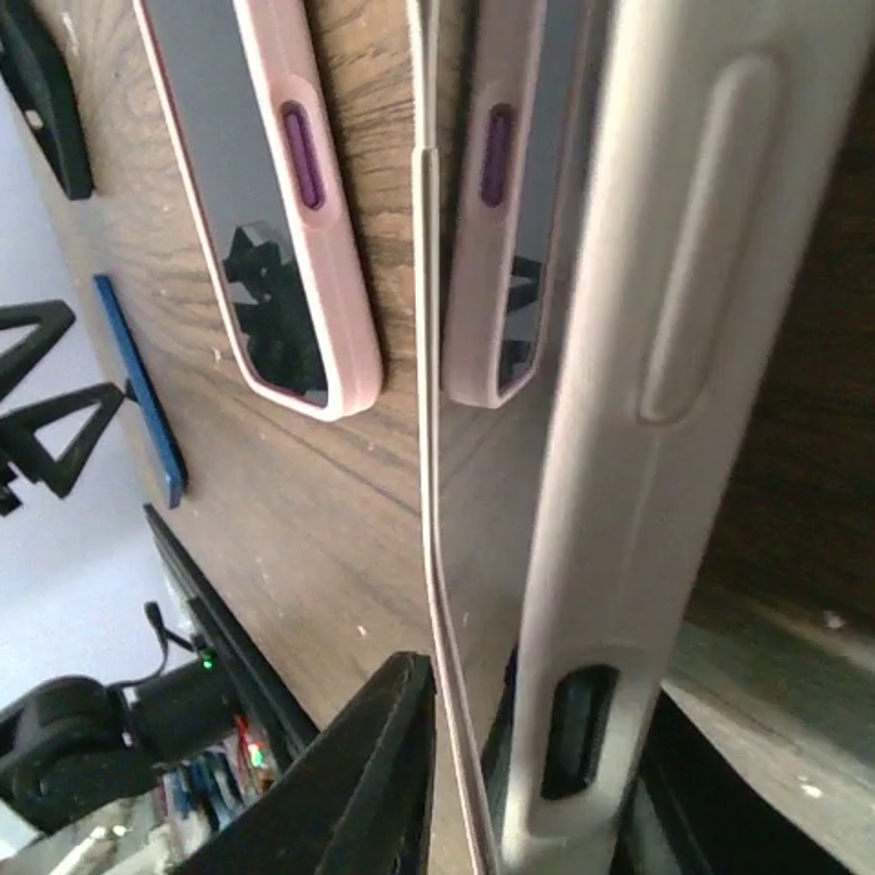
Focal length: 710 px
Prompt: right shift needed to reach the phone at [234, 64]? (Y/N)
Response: N

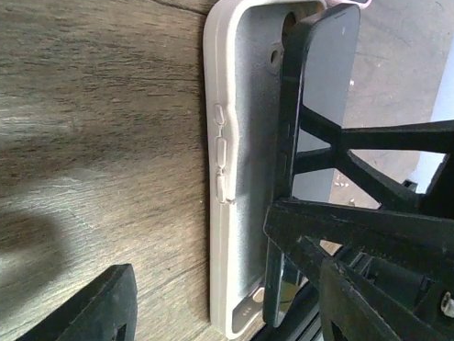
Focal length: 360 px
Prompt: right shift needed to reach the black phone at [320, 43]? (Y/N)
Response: Y

